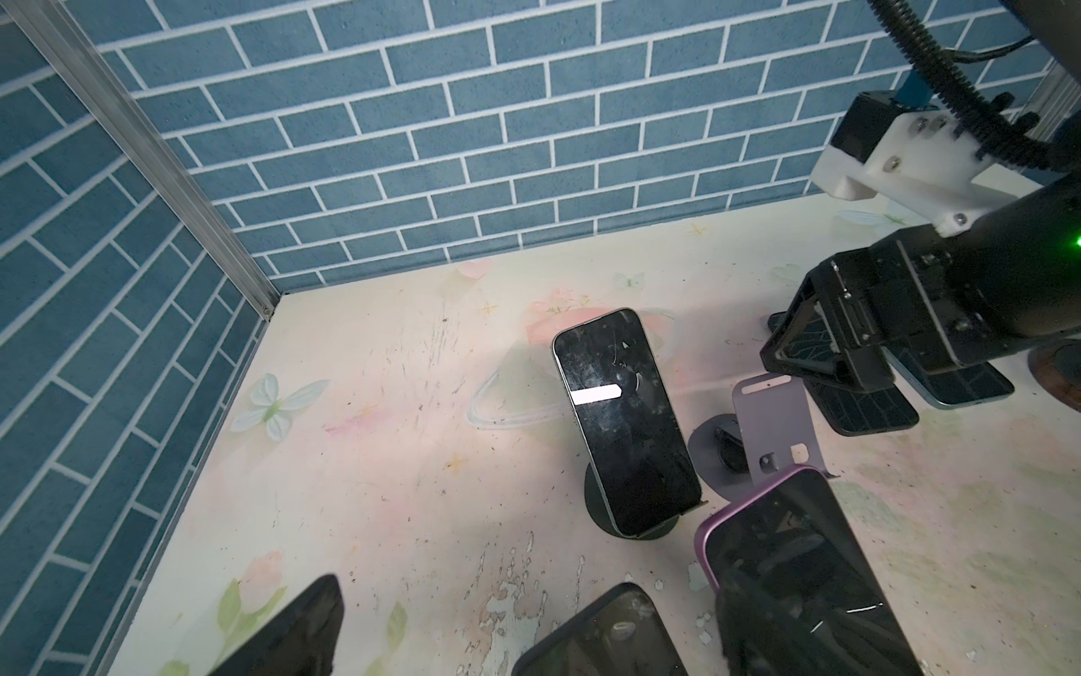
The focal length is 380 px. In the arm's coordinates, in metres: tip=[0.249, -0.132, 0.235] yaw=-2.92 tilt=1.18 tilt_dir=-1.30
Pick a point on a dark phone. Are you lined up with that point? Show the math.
Dark phone: pixel (603, 638)
Going straight down, the gripper lands at: (544, 646)
Error right in the image ≈ 0.025 m
Error up in the image ≈ 0.003 m
Image right, in the arm's axes = (cos(yaw), sin(yaw)) = (cos(-2.92), sin(-2.92)) = (-0.976, -0.220)
Image up, in the arm's axes = (-sin(yaw), cos(yaw)) = (0.220, -0.976)
Move = error right * image right + error up * image up = 0.025 * (-0.976, -0.220) + 0.003 * (0.220, -0.976) = (-0.024, -0.008) m
Goal = tip + move = (0.249, -0.132) + (-0.024, -0.008) = (0.225, -0.140) m
Distance to move = sqrt((-0.024)^2 + (-0.008)^2) = 0.025 m
Lined up (within 0.02 m)? 0.025 >= 0.02, so no
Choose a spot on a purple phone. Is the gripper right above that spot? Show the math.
Purple phone: pixel (784, 550)
Going straight down, the gripper lands at: (544, 646)
Error right in the image ≈ 0.112 m
Error up in the image ≈ 0.032 m
Image right, in the arm's axes = (cos(yaw), sin(yaw)) = (cos(-2.92), sin(-2.92)) = (-0.976, -0.220)
Image up, in the arm's axes = (-sin(yaw), cos(yaw)) = (0.220, -0.976)
Move = error right * image right + error up * image up = 0.112 * (-0.976, -0.220) + 0.032 * (0.220, -0.976) = (-0.102, -0.056) m
Goal = tip + move = (0.249, -0.132) + (-0.102, -0.056) = (0.147, -0.188) m
Distance to move = sqrt((-0.102)^2 + (-0.056)^2) = 0.116 m
Lined up (within 0.02 m)? 0.116 >= 0.02, so no
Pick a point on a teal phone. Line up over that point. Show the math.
Teal phone: pixel (625, 421)
Going straight down, the gripper lands at: (544, 646)
Error right in the image ≈ 0.061 m
Error up in the image ≈ 0.131 m
Image right, in the arm's axes = (cos(yaw), sin(yaw)) = (cos(-2.92), sin(-2.92)) = (-0.976, -0.220)
Image up, in the arm's axes = (-sin(yaw), cos(yaw)) = (0.220, -0.976)
Move = error right * image right + error up * image up = 0.061 * (-0.976, -0.220) + 0.131 * (0.220, -0.976) = (-0.031, -0.141) m
Goal = tip + move = (0.249, -0.132) + (-0.031, -0.141) = (0.218, -0.273) m
Distance to move = sqrt((-0.031)^2 + (-0.141)^2) = 0.144 m
Lined up before moving (within 0.02 m)? 0.144 >= 0.02, so no
